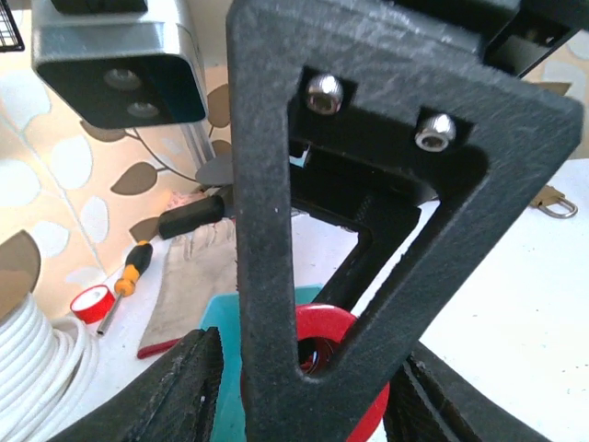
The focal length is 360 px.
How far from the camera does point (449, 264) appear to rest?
63mm

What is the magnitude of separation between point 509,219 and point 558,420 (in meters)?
0.26

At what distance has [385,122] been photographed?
62 mm

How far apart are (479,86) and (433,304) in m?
0.04

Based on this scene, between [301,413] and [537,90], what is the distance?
0.222 ft

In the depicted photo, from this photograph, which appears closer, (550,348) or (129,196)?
(550,348)

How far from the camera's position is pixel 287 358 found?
0.06m

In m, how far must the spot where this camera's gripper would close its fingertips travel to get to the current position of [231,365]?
0.27

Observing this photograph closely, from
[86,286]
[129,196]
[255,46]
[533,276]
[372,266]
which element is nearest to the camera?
[255,46]

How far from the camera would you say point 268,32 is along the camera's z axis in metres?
0.06

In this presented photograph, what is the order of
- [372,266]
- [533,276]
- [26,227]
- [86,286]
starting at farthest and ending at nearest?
[86,286] > [26,227] > [533,276] > [372,266]

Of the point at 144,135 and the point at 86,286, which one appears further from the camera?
the point at 144,135

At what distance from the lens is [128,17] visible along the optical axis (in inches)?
3.31

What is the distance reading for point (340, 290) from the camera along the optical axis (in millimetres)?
121

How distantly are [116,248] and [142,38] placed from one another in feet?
1.96

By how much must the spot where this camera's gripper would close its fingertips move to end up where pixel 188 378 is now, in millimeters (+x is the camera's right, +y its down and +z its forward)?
(-23, -3, -25)

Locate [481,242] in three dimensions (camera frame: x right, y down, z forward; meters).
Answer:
(0.032, 0.003, 0.062)

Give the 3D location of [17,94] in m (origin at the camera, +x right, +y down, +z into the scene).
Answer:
(-0.376, -0.174, 0.472)

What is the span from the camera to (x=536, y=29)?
0.225ft

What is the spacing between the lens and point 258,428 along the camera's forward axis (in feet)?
0.21

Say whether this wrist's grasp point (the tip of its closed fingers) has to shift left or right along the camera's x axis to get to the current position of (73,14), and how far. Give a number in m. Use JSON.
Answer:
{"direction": "left", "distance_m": 0.054}

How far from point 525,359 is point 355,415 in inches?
11.22

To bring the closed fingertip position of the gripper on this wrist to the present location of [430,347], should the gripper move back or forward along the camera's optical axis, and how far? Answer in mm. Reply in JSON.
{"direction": "forward", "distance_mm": 217}

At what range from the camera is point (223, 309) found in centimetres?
32.8

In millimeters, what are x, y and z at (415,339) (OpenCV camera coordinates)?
(21, 20, 64)

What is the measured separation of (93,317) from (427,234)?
50.6cm

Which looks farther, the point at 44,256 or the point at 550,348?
the point at 44,256
